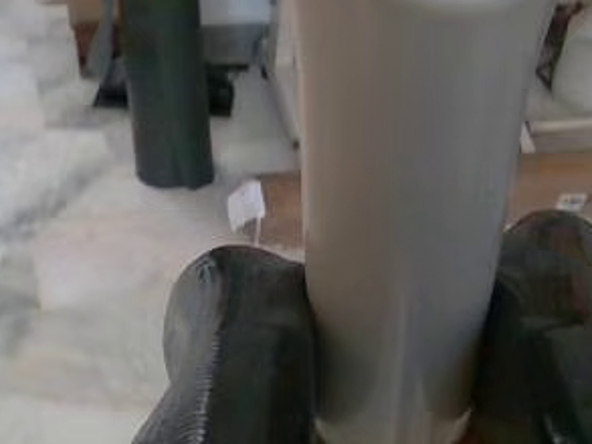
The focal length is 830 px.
### Where along the depth axis is point (205, 148), counting from the camera (inches)? Roughly is fine. Return JSON.
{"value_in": 53}

### Looking at this photo, what's the depth of point (403, 360) (inches)? Roughly is fine. Return JSON.
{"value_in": 3}

### How much distance separates the camera from point (473, 140) (inches)? Roughly is fine. Return JSON.
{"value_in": 3}

### which one closer to camera, point (41, 198) or point (37, 402)? Return JSON.
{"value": "point (37, 402)"}

### What's the camera depth reading for point (498, 128) (inches)? Roughly is fine. Return JSON.
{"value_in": 3}

### please estimate depth for point (356, 107)
(Unit: inches) Roughly is fine. Return JSON.
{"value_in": 3}

